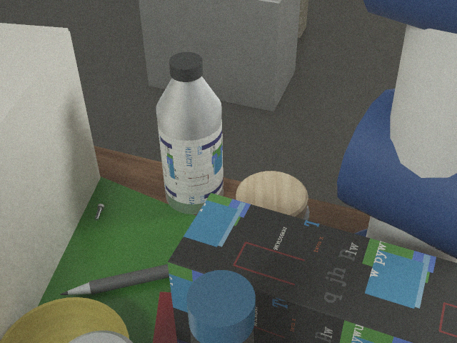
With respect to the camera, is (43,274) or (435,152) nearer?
(435,152)

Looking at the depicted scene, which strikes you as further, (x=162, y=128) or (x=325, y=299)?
(x=162, y=128)

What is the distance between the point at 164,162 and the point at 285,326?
26.9 centimetres

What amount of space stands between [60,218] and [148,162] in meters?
0.146

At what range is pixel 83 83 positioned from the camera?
8.223ft

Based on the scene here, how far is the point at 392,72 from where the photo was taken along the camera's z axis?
255.0cm

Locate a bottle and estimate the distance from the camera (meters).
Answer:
[190, 136], 0.545 meters

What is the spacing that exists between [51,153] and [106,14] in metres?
2.610

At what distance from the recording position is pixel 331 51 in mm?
2688

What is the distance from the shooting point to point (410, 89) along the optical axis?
0.357 meters

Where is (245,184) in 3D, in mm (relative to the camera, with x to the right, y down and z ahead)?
(14, 10, 485)

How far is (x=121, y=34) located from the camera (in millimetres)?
2820

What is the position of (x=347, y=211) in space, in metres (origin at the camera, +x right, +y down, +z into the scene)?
(0.125, 0.042, 0.617)

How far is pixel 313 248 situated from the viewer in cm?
37.0

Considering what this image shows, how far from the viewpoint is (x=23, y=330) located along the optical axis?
484 mm

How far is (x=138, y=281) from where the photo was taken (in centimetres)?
54.1

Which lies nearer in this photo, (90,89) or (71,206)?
(71,206)

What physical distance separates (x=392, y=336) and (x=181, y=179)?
0.305 metres
